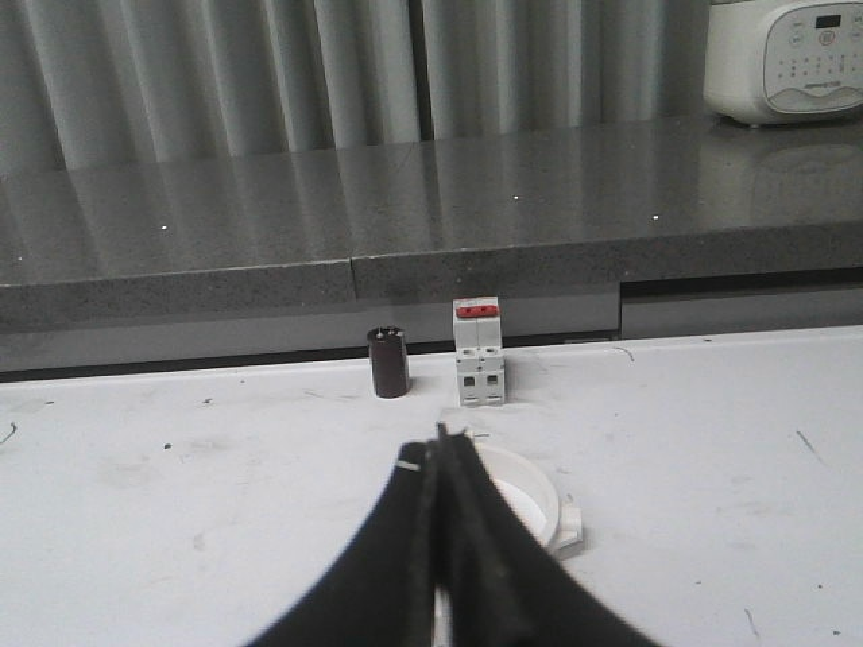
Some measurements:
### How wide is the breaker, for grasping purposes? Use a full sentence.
The real-world width of the breaker is close to 0.035 m.

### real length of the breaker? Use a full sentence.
At its longest, the breaker measures roughly 0.081 m.

